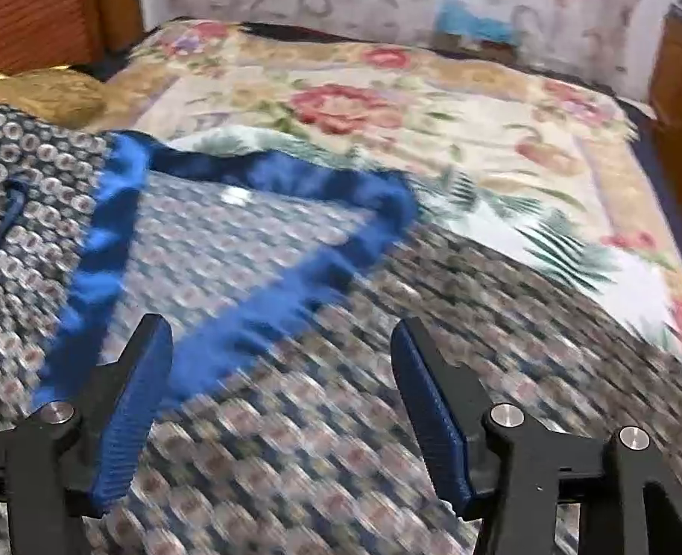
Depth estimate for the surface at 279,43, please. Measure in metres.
about 1.189 m
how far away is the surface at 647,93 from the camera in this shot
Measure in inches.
about 64.6 in
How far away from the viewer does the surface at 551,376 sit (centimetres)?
about 21.9 cm
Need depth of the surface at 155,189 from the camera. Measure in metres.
about 0.311 m
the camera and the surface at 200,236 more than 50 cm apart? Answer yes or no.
no
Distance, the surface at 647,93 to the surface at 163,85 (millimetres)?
about 2003 mm
